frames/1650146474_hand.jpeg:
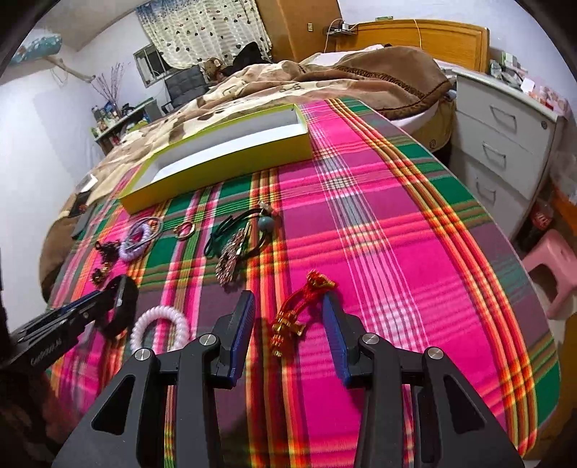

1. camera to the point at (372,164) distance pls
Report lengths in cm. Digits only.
20.9
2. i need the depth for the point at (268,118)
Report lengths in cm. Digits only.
33.1
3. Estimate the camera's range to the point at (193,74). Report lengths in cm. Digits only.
177.8
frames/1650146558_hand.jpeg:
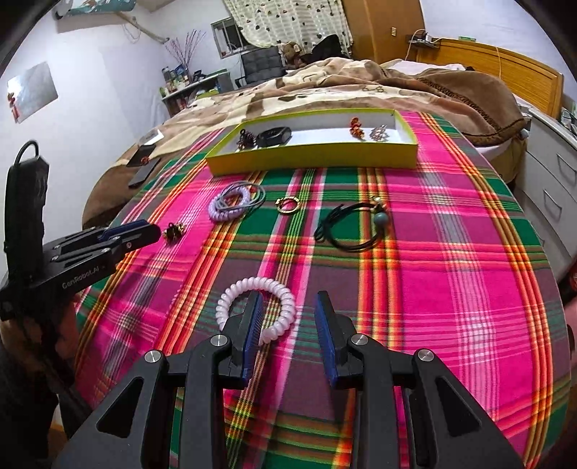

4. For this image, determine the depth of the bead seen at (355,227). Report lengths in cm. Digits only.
18.3
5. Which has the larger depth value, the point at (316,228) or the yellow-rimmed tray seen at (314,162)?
yellow-rimmed tray seen at (314,162)
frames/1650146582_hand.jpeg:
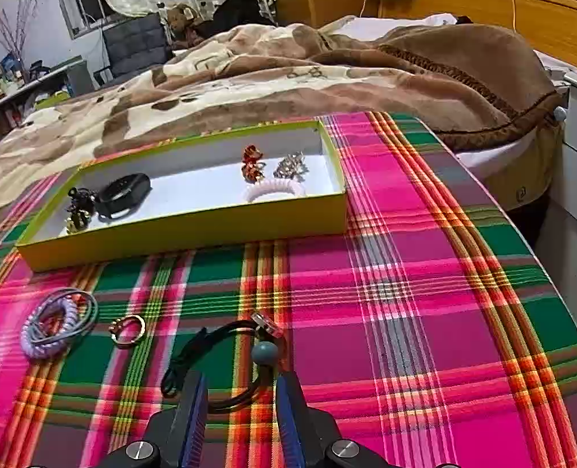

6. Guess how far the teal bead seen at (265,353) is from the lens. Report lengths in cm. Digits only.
16.3
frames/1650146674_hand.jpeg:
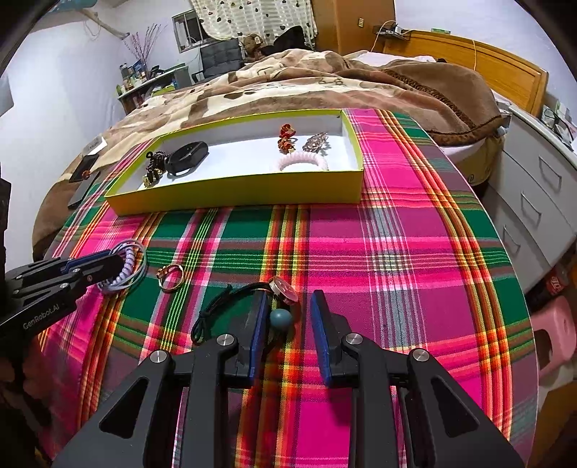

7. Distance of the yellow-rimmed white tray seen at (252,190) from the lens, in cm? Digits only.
17.6
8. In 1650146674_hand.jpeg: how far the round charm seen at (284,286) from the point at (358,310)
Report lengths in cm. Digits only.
4.7
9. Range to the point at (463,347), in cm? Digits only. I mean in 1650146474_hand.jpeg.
8.5
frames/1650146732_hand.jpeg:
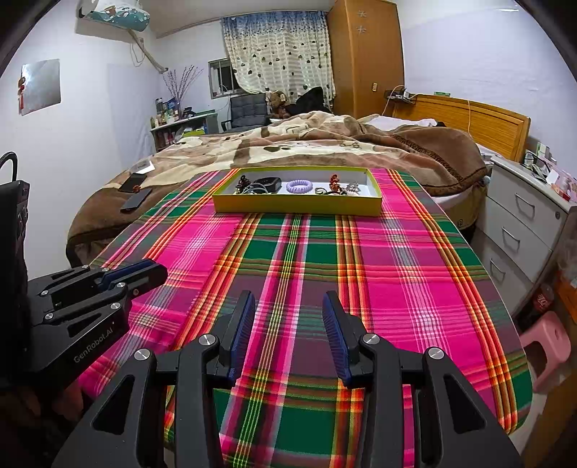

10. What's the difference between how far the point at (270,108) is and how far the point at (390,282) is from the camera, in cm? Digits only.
211.4
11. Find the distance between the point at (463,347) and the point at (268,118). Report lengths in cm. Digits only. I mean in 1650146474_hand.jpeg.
38.6
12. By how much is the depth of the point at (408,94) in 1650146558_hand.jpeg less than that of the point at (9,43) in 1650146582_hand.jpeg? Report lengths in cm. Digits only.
111.1
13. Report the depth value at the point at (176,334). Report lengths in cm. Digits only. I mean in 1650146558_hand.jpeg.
14.6
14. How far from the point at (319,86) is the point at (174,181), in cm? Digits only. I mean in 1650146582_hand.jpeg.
57.2
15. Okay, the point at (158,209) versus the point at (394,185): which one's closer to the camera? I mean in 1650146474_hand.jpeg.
point at (394,185)
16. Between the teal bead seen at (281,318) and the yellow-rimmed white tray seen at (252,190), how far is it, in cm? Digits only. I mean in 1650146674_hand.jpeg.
10.7
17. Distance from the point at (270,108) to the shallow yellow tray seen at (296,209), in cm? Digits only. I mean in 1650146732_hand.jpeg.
252.9
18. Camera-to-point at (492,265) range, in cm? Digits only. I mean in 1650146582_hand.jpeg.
20.9
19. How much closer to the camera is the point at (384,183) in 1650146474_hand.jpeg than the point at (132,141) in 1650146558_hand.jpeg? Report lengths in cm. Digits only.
132.2
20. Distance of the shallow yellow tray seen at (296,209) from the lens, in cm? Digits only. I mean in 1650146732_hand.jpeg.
34.6
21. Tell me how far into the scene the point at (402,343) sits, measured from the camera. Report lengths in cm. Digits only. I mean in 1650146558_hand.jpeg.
11.1
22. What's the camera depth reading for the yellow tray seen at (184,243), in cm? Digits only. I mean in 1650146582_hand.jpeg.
25.1
